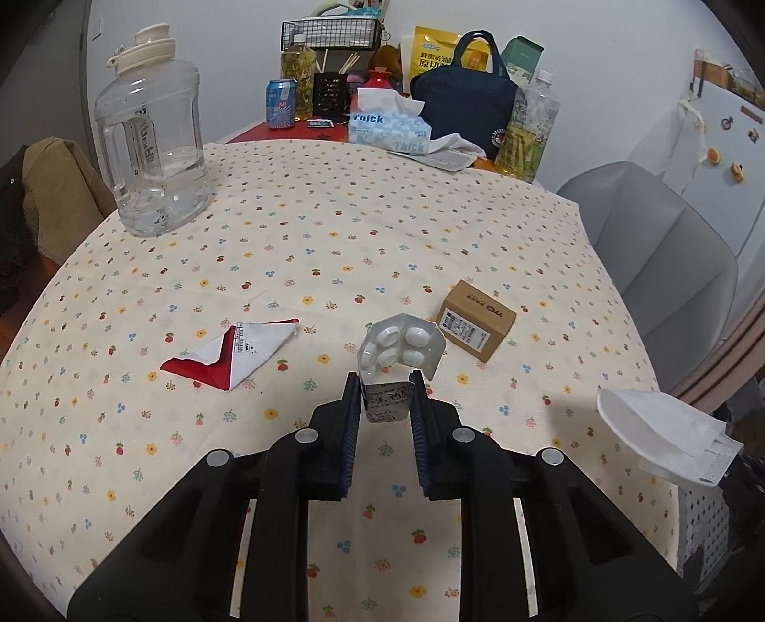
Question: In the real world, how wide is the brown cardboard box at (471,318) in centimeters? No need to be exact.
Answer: 4cm

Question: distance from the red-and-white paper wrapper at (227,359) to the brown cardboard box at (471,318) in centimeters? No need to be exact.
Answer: 15cm

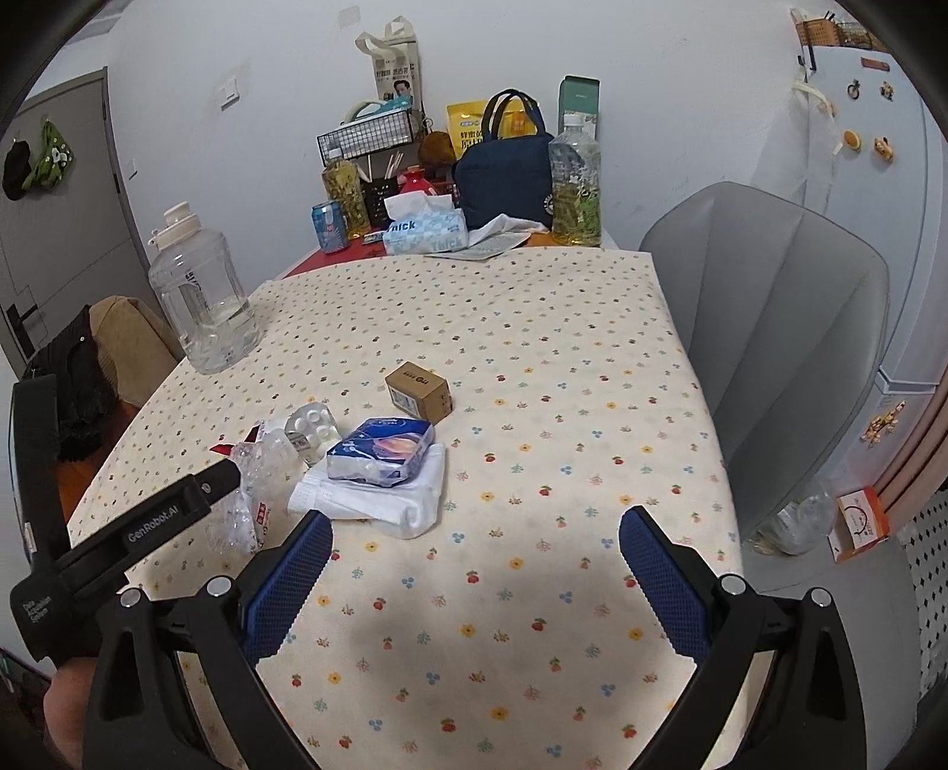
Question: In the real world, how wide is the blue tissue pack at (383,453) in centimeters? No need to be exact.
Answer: 6cm

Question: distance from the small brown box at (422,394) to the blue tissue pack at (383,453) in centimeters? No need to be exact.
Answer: 6cm

